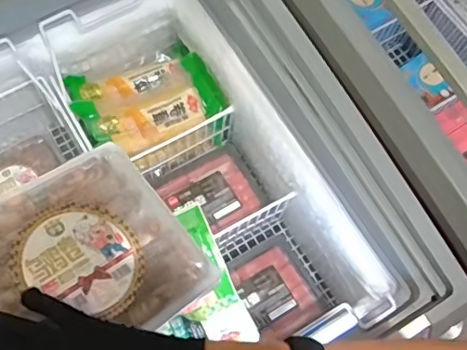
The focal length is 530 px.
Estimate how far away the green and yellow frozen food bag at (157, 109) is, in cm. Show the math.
Opposite edges: (79, 120), (220, 86)
True size ~ 26.3 cm
Size in pixels = sqrt((220 - 79)**2 + (120 - 86)**2) = 145 px
Distance from the camera = focal length * true size / size in pixels = 530 * 26.3 / 145 = 96.1 cm
